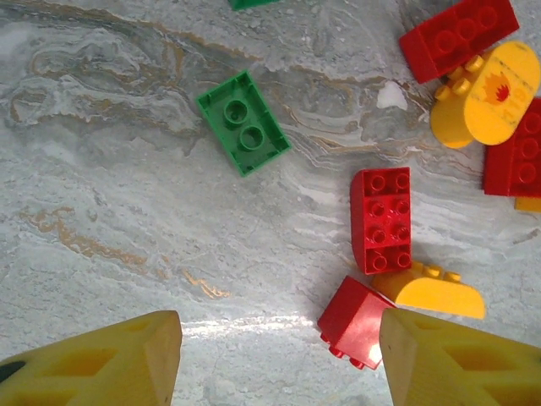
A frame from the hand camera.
> What is the full left/right, up/down, forward/back move of the jaws toward the red oblong plastic brick at (x=450, y=38)? (Unit: centimeters)
10.1 cm to the right; 7.6 cm up; 15.1 cm forward
> Are the gripper fingertips closer than 20 cm to the stray green brick at (x=235, y=110)? Reply YES or NO.
YES
